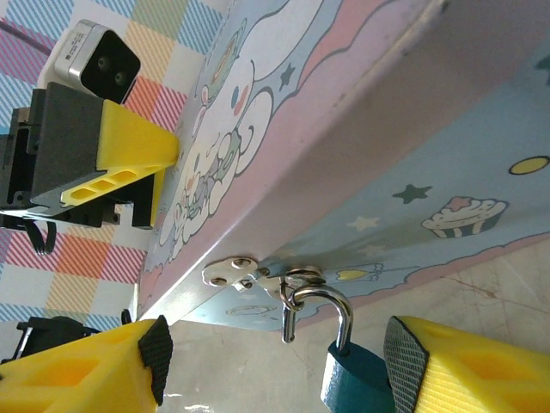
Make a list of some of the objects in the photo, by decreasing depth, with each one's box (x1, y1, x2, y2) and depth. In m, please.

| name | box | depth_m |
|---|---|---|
| blue padlock | [283, 285, 395, 413] | 0.099 |
| pink cartoon box | [138, 0, 550, 330] | 0.056 |

